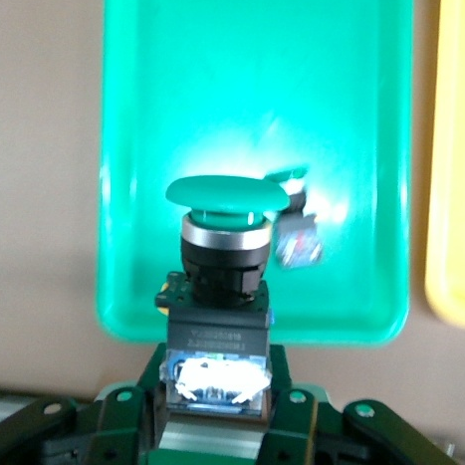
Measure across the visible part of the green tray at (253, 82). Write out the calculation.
Actual size ≈ 24.8 cm
Opposite edges: (102, 162), (408, 166)
Size in pixels = √((408 − 102)² + (166 − 162)²) = 306 px
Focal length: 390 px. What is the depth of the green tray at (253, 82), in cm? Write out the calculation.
Depth = focal length × actual size ÷ size in pixels = 390 × 24.8 ÷ 306 = 31.6 cm
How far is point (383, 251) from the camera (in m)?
0.326
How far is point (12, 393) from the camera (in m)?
0.327
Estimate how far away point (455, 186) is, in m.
0.335
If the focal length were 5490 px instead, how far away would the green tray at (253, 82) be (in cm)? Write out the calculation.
Depth = focal length × actual size ÷ size in pixels = 5490 × 24.8 ÷ 306 = 444.9 cm
